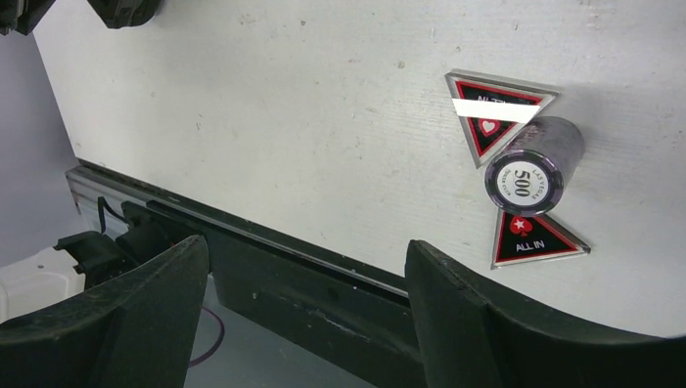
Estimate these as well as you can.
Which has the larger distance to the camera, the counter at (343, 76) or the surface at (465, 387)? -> The counter at (343, 76)
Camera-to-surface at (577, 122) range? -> 27.1 cm
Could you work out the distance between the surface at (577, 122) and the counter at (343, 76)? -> 17.3 cm
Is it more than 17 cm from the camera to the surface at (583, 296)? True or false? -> True
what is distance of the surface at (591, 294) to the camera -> 31.1 cm
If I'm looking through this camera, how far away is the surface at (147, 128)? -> 54.8 cm
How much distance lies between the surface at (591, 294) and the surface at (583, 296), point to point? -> 0.5 cm
